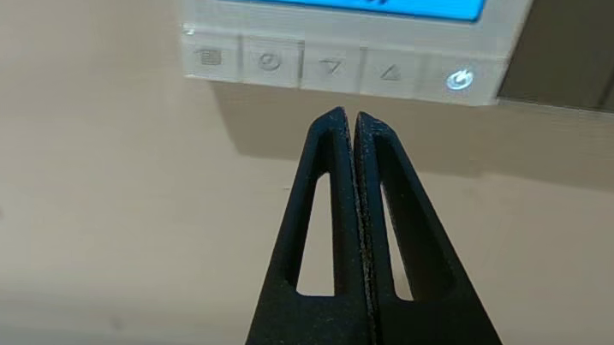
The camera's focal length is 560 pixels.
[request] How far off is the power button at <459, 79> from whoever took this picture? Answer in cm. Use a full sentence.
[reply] The distance from the camera to the power button at <459, 79> is 14.4 cm.
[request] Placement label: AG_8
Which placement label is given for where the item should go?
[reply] The placement label given is AG_8.
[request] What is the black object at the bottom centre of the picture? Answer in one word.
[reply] Gripper
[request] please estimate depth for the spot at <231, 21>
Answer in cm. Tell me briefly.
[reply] The spot at <231, 21> sits 13.7 cm from the camera.
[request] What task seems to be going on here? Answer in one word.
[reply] Pressing
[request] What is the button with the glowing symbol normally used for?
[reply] It is normally used to switch the device on or off.
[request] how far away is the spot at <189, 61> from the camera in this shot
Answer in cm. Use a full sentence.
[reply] The camera's distance to the spot at <189, 61> comes out to 14.6 cm.
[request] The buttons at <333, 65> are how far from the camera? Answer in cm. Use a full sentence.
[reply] Seen from the camera, the buttons at <333, 65> lie at a depth of 14.4 cm.
